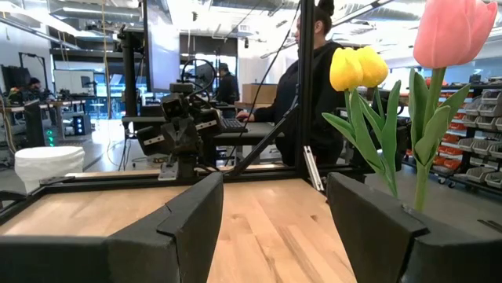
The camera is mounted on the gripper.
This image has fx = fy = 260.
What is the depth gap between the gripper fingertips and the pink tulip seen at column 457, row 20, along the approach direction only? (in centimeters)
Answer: 7.5 centimeters
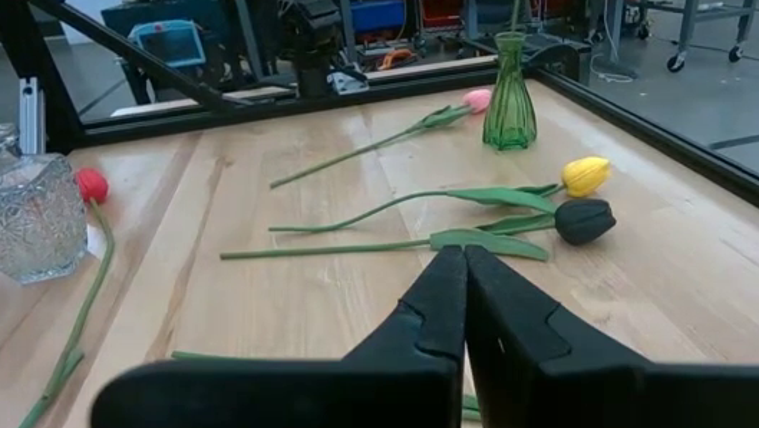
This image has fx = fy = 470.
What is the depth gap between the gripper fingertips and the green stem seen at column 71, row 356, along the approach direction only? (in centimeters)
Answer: 15.5 centimeters
